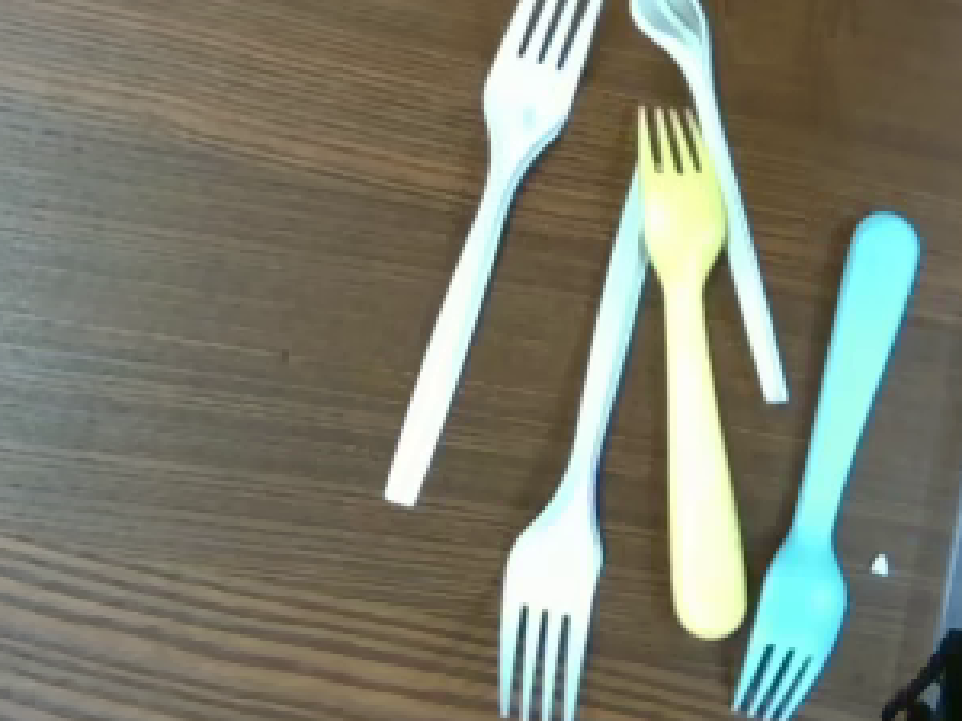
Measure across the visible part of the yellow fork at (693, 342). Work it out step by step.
Real size: about 15.6 cm
Opposite edges: (676, 114), (716, 638)
Size in pixels = sqrt((716 - 676)^2 + (638 - 114)^2) = 526 px
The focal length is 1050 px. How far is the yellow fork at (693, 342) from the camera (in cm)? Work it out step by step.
Distance from the camera = focal length * real size / size in pixels = 1050 * 15.6 / 526 = 31.1 cm
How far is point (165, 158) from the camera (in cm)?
30.7
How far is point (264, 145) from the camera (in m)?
0.310
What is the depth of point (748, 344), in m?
0.314
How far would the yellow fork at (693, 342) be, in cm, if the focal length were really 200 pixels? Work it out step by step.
Distance from the camera = focal length * real size / size in pixels = 200 * 15.6 / 526 = 5.9 cm
